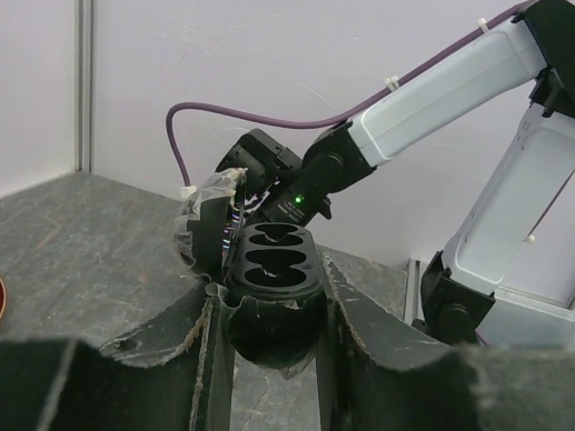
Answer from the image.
Is the spot at (69, 154) nearer than 50 centimetres to the camera or not? True or false?
false

how about the spot at (245, 377), is it farther than 60 centimetres from the camera
True or false?
false

Compute the norm of the vector from the spot at (264, 250) to the spot at (403, 227). Report lengths in cm.
71.3 centimetres

Range to the spot at (264, 250) (cm)?
13.6 centimetres

What distance is the spot at (403, 227) from the camera at (cm)?
81.3 centimetres

What's the z-distance of the spot at (217, 297) from the camera (cm)?
10.3 centimetres

What distance separates the spot at (248, 140) from the camera (cm)?
47.1 centimetres

